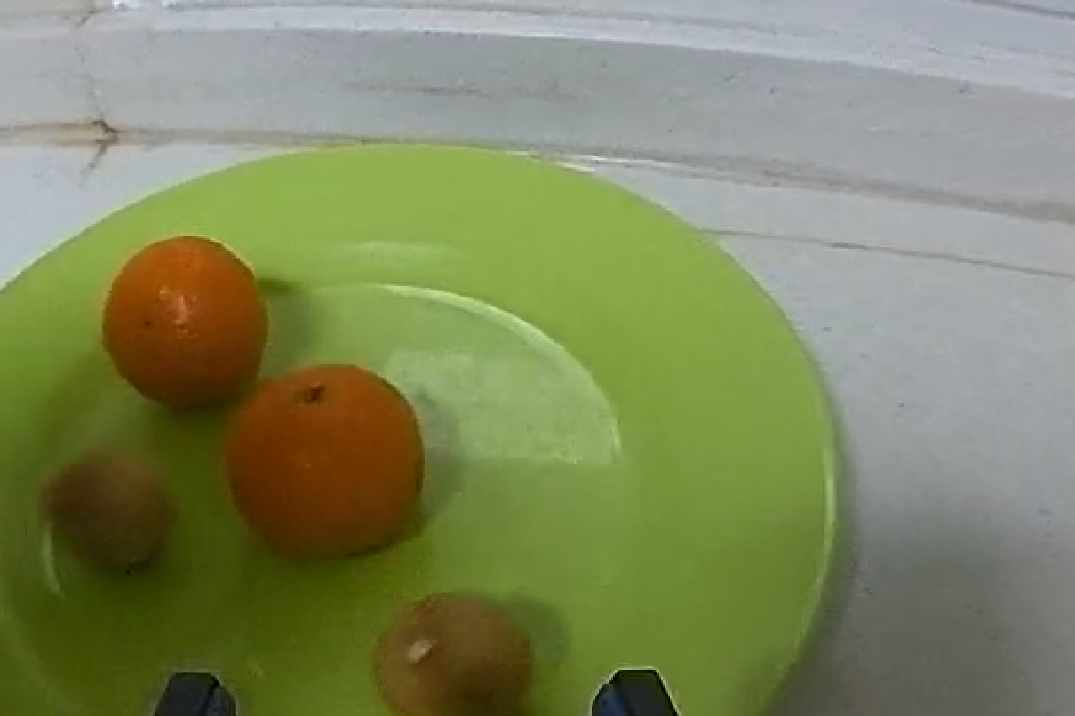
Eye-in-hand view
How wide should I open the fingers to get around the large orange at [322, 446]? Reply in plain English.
Approximately 39 millimeters.

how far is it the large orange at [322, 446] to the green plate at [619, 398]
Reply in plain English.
That's roughly 74 millimeters.

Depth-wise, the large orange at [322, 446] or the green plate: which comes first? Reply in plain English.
The large orange, by the look of it.

